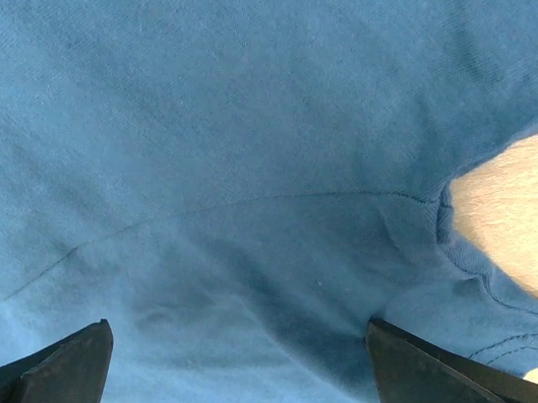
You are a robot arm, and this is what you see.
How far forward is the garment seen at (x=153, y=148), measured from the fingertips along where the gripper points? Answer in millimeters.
Approx. 16 millimetres

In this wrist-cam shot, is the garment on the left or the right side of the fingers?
Left

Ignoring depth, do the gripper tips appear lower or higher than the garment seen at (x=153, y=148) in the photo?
Lower

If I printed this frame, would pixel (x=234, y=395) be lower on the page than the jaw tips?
Yes

